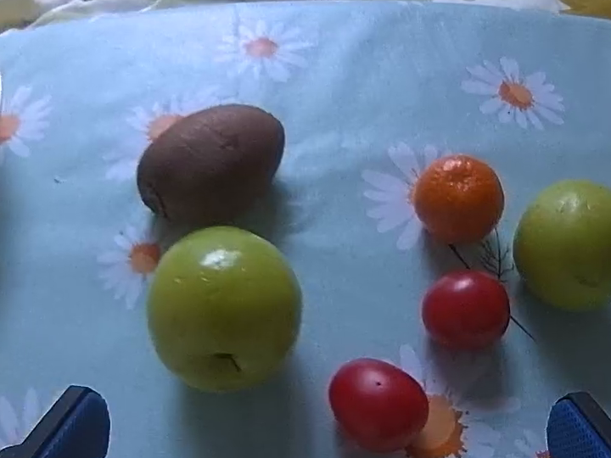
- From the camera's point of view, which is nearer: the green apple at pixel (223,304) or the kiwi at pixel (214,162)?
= green apple
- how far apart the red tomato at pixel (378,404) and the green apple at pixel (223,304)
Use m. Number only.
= 0.06
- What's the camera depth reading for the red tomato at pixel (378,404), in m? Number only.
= 0.16
